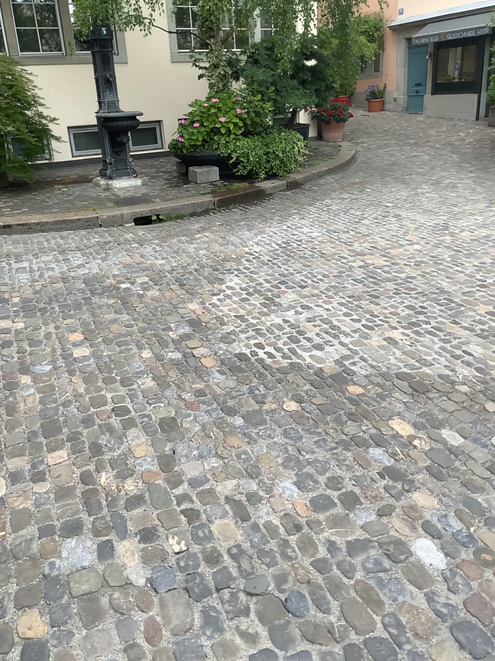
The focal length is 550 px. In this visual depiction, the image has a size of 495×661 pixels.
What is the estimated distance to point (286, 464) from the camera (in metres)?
2.37

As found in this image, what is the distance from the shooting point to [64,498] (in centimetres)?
218

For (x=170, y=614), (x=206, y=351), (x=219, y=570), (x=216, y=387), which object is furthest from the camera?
(x=206, y=351)

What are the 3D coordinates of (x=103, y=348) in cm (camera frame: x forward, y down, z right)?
(344, 16, -90)

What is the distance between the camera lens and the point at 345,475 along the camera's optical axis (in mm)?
2297

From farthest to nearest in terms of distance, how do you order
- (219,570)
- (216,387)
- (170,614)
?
1. (216,387)
2. (219,570)
3. (170,614)

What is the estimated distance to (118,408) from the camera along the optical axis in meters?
2.81

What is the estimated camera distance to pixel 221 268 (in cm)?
485

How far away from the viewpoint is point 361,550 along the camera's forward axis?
1927mm

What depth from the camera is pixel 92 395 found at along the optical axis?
2924 mm

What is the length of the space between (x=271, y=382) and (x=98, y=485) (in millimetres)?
1120

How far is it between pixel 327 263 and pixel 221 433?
2.65m

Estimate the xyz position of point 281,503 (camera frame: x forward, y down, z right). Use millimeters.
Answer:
(2148, 705, 136)

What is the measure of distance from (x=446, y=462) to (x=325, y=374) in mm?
893

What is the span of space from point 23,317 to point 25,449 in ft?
5.55

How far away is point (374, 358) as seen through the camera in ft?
10.6

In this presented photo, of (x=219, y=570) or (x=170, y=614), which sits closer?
(x=170, y=614)

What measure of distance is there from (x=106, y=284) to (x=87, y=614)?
3186 millimetres

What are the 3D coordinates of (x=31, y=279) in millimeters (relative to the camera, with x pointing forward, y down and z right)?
(4781, -386, -1877)

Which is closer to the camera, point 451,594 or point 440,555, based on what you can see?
point 451,594

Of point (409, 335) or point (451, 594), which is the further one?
point (409, 335)

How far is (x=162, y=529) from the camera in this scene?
6.68ft

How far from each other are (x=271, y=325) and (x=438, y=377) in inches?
45.6
